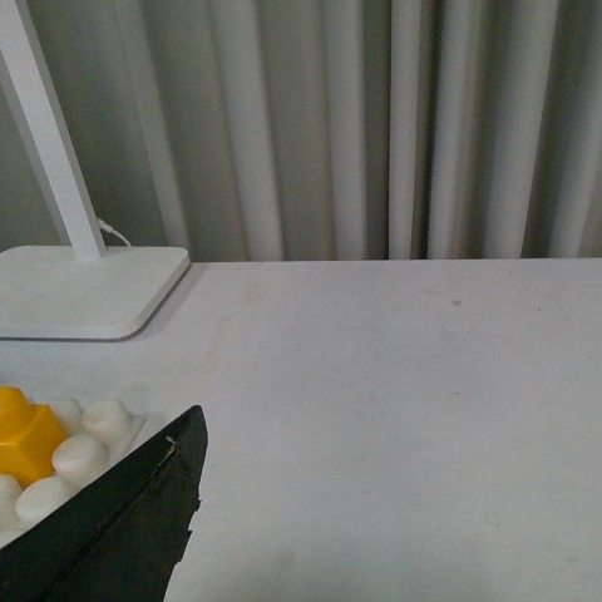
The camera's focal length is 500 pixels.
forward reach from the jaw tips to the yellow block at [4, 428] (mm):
112
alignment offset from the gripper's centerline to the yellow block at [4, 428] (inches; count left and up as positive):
(7.5, -4.4)
